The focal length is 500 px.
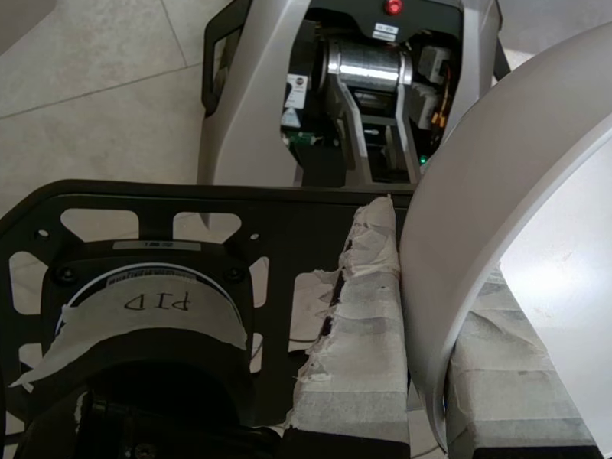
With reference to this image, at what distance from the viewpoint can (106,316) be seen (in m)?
0.20

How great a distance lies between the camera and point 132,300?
0.21 metres

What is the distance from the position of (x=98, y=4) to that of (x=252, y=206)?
35.16 inches

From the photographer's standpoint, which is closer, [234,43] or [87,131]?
[234,43]

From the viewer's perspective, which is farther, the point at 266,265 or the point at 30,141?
the point at 30,141

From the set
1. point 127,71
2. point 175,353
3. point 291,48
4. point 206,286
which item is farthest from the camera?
point 127,71

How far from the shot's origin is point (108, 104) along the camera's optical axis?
1.08 m

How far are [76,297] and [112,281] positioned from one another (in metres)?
0.02

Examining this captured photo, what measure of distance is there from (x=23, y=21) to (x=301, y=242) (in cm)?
69.0

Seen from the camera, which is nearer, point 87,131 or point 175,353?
point 175,353

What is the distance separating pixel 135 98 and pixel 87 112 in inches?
3.92

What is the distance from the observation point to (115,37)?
3.339 ft

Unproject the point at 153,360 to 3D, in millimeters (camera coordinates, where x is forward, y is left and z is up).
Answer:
(181, 53, -46)

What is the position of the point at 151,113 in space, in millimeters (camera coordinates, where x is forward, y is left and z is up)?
(1103, 319, 243)

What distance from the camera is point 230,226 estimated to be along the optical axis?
278 mm

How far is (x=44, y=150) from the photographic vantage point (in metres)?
1.11

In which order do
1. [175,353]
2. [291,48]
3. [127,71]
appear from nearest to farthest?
[175,353]
[291,48]
[127,71]

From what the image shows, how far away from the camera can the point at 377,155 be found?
36.53 inches

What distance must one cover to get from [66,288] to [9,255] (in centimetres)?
3.3

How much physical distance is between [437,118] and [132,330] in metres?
0.89

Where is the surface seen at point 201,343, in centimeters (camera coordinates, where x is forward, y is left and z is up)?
(19.9, 4.0, -4.4)

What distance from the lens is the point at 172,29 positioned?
1024mm

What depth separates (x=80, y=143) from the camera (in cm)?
111.2
